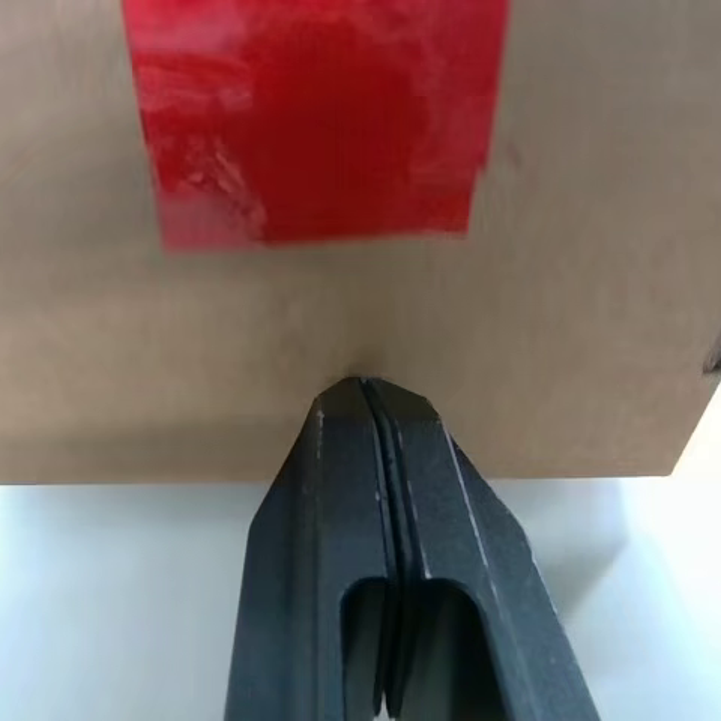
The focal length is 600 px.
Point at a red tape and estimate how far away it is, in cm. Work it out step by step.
Pixel: (317, 126)
Endpoints: (141, 124), (491, 124)
Size in the image = 491 - 141 = 350 px
True size ≈ 4.1 cm
Depth = focal length * true size / size in the image = 600 * 4.1 / 350 = 7.0 cm
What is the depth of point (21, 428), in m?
0.097
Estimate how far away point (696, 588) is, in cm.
12.0
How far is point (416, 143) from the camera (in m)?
0.070
